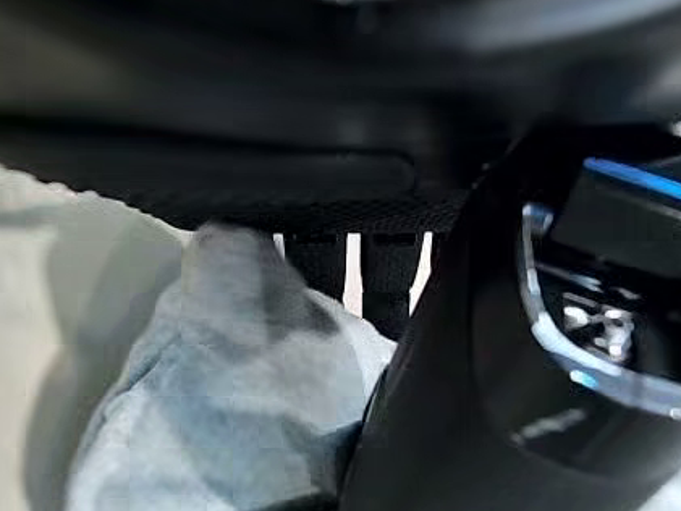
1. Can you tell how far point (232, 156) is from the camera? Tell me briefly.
Roughly 6.5cm from the viewpoint.
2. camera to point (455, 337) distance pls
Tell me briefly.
About 5.2cm from the camera.
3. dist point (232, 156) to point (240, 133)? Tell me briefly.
About 0.5cm, straight-line.
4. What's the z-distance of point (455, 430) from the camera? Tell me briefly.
Close to 5.2cm.
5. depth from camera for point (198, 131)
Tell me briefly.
It's roughly 6.2cm from the lens.
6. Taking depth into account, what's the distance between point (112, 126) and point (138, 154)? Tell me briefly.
I'd say 0.5cm.
